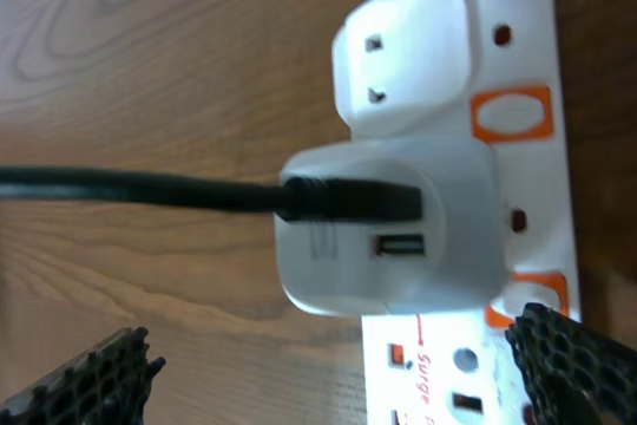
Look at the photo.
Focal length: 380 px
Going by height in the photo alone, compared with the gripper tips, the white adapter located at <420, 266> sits higher.
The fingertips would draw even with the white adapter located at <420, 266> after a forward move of 5 mm.
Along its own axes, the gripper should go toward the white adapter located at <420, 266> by 25 mm right and 21 mm up.
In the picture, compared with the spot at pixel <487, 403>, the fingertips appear higher.
